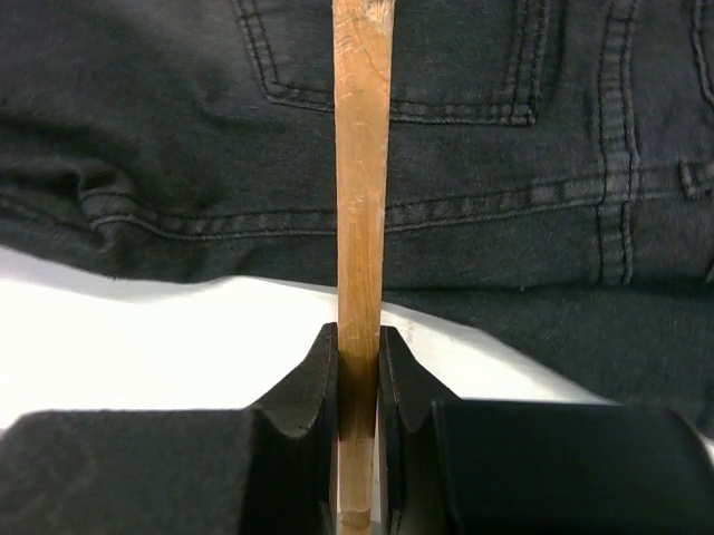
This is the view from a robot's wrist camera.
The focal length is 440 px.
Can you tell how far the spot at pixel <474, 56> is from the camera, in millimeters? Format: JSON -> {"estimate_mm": 179}
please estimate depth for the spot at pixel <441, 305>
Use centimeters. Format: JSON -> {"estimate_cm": 17.2}
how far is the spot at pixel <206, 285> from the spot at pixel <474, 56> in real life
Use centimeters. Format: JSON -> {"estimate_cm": 15.0}
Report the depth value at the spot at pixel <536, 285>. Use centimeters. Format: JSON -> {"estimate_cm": 16.6}
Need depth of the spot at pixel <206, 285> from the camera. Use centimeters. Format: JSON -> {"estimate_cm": 19.5}
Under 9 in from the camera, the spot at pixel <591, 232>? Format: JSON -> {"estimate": true}
